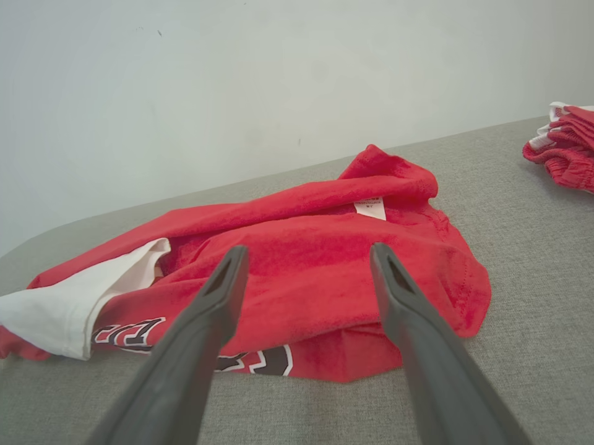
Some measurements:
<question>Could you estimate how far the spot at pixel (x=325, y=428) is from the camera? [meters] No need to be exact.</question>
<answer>0.15</answer>
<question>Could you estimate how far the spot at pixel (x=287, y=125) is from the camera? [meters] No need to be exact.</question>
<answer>0.62</answer>
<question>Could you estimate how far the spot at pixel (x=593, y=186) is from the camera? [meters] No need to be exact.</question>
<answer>0.21</answer>
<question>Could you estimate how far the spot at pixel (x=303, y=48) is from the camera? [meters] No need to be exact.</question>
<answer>0.55</answer>
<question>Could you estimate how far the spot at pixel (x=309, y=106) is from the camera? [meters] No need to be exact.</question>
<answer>0.60</answer>
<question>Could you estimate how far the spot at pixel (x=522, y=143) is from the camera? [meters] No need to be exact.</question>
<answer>0.34</answer>
